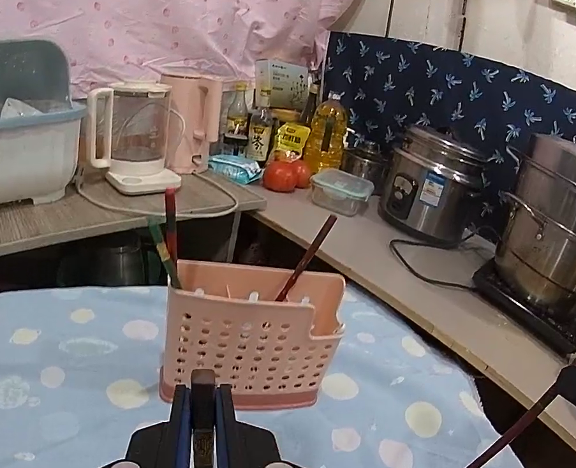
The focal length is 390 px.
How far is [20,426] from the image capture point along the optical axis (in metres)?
0.288

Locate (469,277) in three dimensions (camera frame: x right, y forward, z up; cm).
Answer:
(42.8, 84.4, -8.3)

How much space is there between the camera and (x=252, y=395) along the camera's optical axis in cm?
40.1

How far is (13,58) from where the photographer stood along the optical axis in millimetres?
590

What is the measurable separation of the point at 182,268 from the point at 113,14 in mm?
765

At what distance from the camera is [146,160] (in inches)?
30.57

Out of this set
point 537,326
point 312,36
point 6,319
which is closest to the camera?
point 6,319

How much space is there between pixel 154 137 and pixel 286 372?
0.572 metres

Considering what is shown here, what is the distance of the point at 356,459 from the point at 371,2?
4.819 ft

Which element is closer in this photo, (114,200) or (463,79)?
(114,200)

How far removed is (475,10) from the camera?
1.043 meters

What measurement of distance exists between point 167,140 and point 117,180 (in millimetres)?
149

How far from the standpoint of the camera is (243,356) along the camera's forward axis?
0.374 meters

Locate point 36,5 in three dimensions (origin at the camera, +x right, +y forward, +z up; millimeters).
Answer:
(-509, 637, 545)

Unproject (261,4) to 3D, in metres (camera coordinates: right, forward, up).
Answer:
(-0.043, 1.111, 0.739)

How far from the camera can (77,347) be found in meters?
0.416

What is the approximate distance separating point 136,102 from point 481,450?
833 mm

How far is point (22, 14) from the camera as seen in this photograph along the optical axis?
62.2 centimetres

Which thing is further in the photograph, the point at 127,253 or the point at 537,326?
the point at 127,253

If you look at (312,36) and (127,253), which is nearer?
(127,253)

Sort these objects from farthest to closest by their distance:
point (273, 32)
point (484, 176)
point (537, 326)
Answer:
point (273, 32) → point (484, 176) → point (537, 326)

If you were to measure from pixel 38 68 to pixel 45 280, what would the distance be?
0.489 meters

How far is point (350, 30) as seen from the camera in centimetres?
137.2
